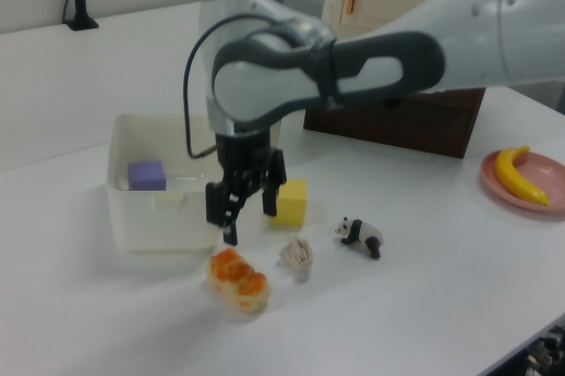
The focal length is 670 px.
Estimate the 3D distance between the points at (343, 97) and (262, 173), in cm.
28.3
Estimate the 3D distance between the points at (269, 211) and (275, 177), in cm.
5.4
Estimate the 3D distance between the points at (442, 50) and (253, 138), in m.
0.31
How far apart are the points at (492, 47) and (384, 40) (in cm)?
9.8
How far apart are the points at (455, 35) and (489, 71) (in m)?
0.05
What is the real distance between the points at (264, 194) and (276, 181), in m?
0.03
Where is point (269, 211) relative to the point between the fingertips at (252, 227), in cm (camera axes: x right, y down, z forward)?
2.6, -2.0, 2.7
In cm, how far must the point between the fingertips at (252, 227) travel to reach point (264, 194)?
5.3
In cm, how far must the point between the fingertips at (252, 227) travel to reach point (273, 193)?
5.8
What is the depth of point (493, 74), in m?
0.63
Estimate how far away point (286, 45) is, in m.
0.72
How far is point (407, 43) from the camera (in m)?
0.62
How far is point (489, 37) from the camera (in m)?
0.61
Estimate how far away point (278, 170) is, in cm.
97.2
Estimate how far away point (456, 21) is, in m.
0.62
